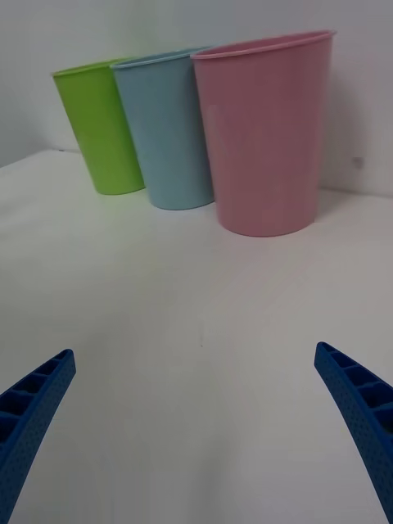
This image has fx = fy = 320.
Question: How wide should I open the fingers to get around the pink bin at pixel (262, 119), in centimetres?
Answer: approximately 14.1 cm

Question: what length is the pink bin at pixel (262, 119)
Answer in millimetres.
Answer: approximately 264 mm

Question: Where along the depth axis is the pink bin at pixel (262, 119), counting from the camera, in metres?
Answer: approximately 0.351 m

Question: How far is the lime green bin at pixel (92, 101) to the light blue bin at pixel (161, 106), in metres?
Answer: approximately 0.165 m

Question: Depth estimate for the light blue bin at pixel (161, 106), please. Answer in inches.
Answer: approximately 17.6 in

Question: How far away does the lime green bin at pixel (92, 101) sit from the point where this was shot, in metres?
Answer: approximately 0.538 m

